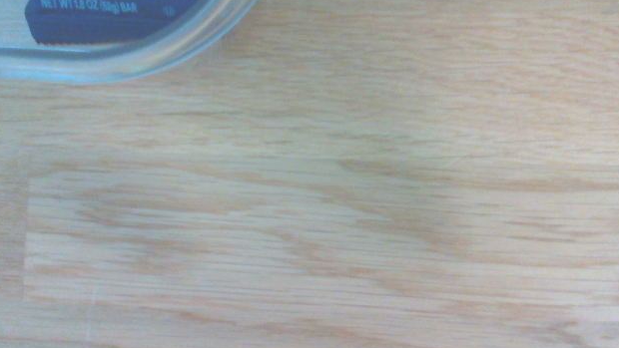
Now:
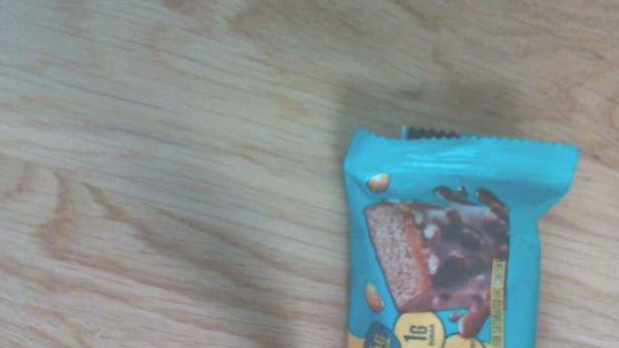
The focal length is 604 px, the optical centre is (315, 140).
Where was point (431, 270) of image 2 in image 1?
out of view
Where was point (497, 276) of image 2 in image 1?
out of view
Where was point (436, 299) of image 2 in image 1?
out of view
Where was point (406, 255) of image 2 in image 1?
out of view
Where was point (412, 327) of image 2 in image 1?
out of view
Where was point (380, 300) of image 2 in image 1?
out of view
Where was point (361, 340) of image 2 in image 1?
out of view
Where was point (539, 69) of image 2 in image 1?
out of view
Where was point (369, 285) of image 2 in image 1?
out of view
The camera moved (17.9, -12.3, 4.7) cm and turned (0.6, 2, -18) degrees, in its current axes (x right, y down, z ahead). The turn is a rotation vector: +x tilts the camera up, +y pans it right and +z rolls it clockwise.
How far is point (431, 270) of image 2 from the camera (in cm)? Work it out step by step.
In image 1: out of view, so can't triangulate
Depth ~ 13.9 cm
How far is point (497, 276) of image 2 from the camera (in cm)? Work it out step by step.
In image 1: out of view, so can't triangulate
Depth ~ 13.8 cm
